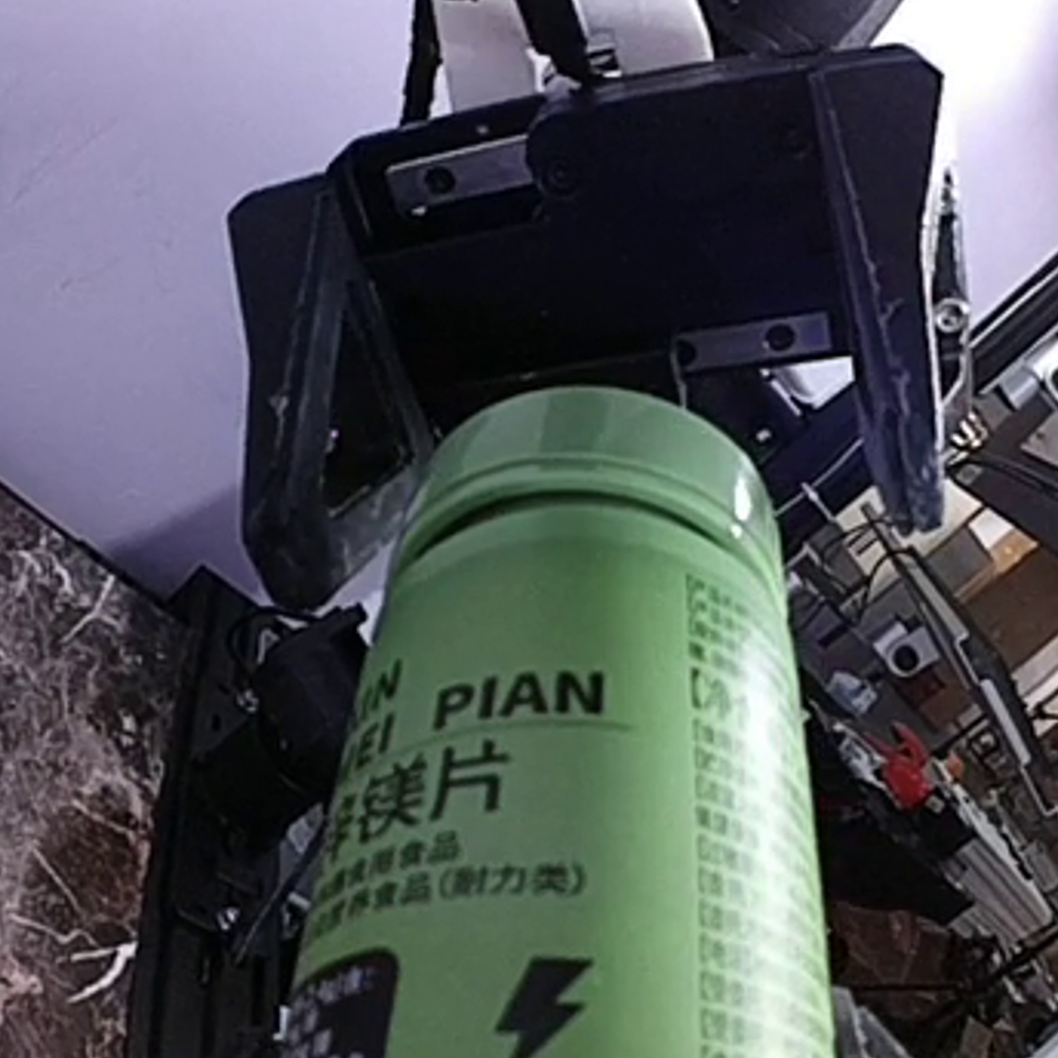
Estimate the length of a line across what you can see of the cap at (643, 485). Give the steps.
Physical size ~ 4.0 cm
Edge pixels: (433, 467), (767, 497)
Size in pixels = sqrt((767 - 433)**2 + (497 - 467)**2) = 335 px
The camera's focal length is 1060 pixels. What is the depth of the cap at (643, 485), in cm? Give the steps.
Distance = focal length * physical size / size in pixels = 1060 * 4.0 / 335 = 12.7 cm
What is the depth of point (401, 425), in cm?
19.2
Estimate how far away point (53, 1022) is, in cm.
39.0
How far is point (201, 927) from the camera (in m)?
0.494
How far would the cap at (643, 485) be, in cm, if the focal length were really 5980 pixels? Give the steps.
Distance = focal length * physical size / size in pixels = 5980 * 4.0 / 335 = 71.4 cm
